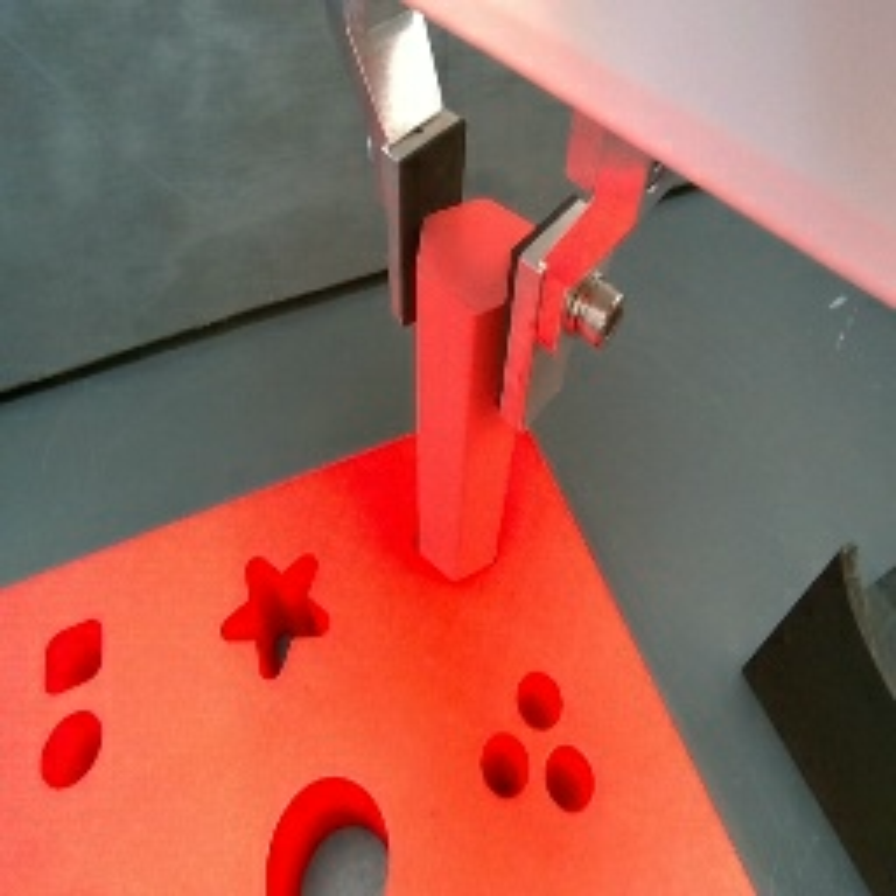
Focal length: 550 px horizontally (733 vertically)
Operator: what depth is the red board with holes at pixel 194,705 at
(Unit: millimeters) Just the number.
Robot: 180
